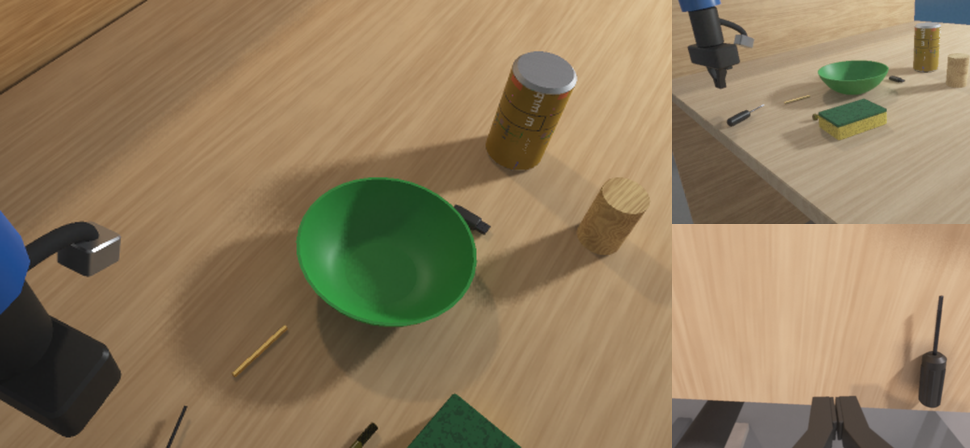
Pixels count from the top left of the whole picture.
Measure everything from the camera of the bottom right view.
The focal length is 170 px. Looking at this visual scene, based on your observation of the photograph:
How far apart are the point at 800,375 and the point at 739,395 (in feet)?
0.203

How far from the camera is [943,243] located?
11.3 cm

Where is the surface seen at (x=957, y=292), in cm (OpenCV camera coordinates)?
(10.0, -3.2, 12.8)

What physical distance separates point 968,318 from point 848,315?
9.6cm

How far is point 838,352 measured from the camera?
5.64 inches

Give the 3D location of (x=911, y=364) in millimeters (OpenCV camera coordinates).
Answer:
(81, 26, 154)

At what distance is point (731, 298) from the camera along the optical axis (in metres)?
0.119

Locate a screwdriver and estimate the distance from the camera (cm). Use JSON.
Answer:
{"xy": [933, 368], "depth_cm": 13.7}

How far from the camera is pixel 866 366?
0.152m

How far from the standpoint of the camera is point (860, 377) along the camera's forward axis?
6.15 inches

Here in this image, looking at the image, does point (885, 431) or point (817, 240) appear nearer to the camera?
point (817, 240)

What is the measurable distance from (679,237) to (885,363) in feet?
0.561

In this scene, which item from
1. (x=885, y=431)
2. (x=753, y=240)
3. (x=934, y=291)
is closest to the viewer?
(x=753, y=240)

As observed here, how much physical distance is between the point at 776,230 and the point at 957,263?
12.1 centimetres

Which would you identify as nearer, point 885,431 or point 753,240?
point 753,240

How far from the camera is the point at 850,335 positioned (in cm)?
13.7

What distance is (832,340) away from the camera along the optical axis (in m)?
0.138

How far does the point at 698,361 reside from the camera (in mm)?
139
